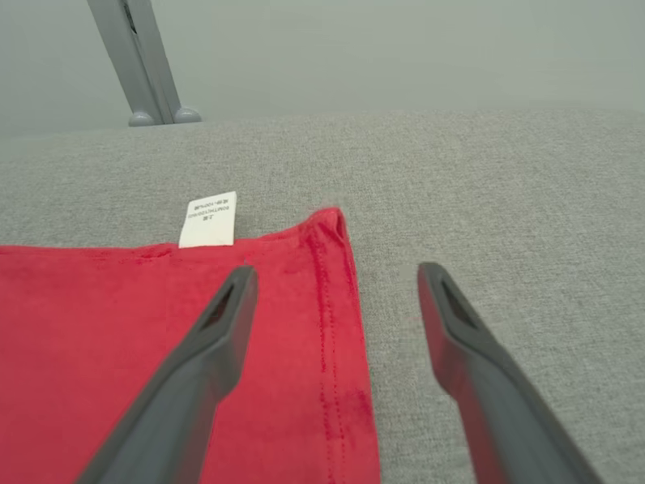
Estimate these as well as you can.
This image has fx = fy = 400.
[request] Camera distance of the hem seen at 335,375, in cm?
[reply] About 15.3 cm
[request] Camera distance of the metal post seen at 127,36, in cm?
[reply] About 51.5 cm
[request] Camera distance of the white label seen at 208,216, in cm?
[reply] About 20.1 cm
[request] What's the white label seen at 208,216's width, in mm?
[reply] About 26 mm
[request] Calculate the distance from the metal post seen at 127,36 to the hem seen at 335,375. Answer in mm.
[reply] About 550 mm
